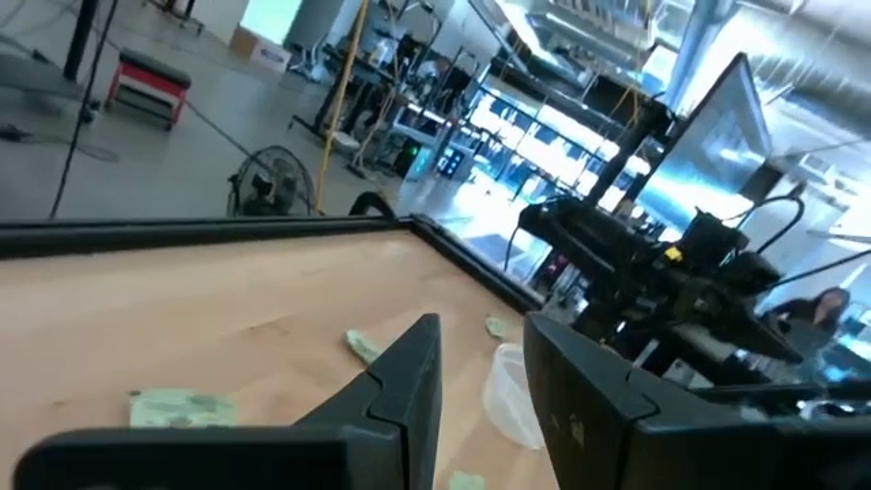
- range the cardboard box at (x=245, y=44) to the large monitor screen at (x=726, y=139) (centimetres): 532.7
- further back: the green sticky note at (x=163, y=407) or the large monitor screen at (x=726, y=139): large monitor screen
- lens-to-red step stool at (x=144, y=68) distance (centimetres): 285.8
